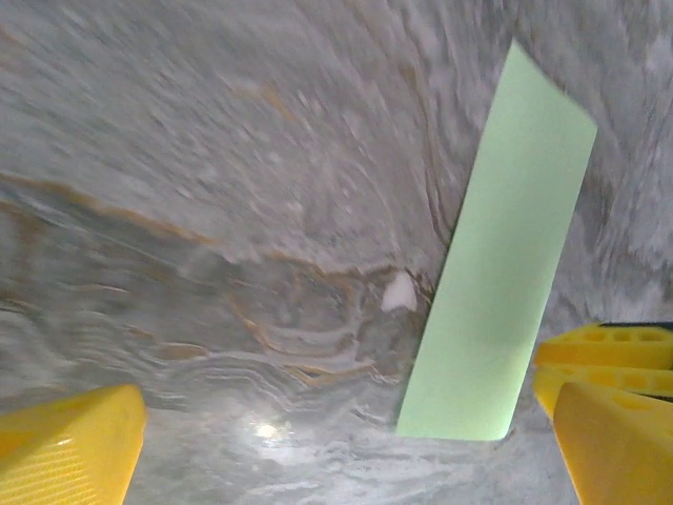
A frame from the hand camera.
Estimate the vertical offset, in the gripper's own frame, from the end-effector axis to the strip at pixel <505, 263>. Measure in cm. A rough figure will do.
3 down
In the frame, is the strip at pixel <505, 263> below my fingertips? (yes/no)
No.
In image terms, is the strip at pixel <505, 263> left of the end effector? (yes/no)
No.
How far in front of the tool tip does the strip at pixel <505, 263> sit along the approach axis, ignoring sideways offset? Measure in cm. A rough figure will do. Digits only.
13
